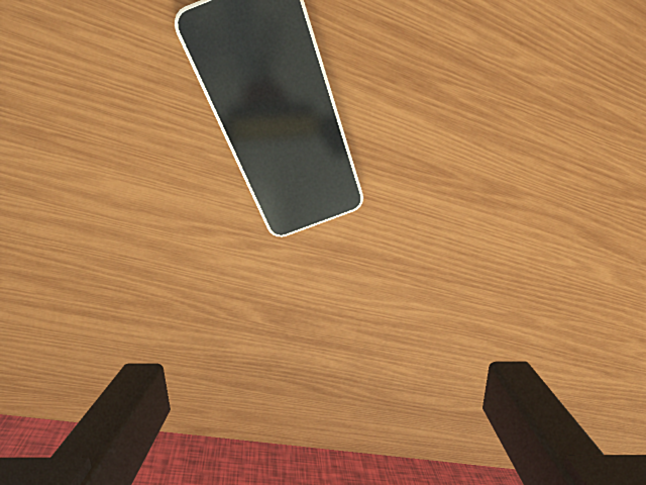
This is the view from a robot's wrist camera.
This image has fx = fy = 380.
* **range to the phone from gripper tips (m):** 0.173
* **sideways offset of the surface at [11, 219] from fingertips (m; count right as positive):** -0.212
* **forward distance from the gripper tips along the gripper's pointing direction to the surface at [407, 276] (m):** 0.185
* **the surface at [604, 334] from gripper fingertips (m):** 0.385
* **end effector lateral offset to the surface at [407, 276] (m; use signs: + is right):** 0.070
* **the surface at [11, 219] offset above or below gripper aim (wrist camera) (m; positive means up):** 0.022
